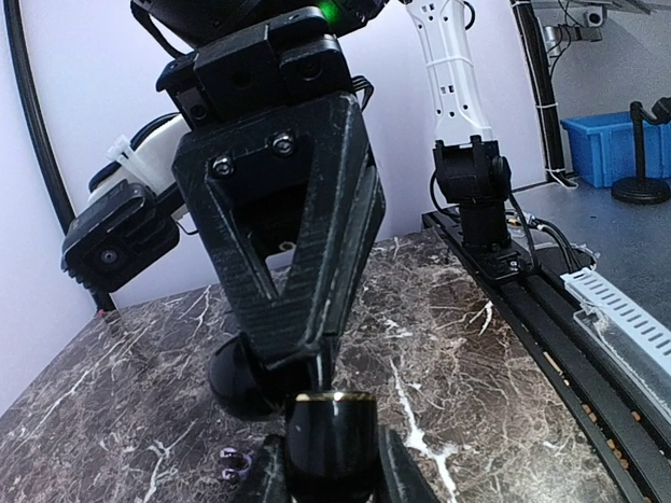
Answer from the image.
Query: Okay, pixel <87, 276> versus pixel <51, 263>: which one's closer to the camera? Tell me briefly.
Result: Between pixel <87, 276> and pixel <51, 263>, the one more in the foreground is pixel <87, 276>.
Query: Relative to pixel <322, 357>, how far back does pixel <574, 353> sit in cm? Tell me briefly.
Result: From the camera, pixel <574, 353> is more distant than pixel <322, 357> by 16.8 centimetres.
Query: What is the depth separation between pixel <597, 425> and pixel <627, 219>, the farther of the two in cm? Tell me briefly.
Result: From the camera, pixel <627, 219> is more distant than pixel <597, 425> by 22.5 centimetres.
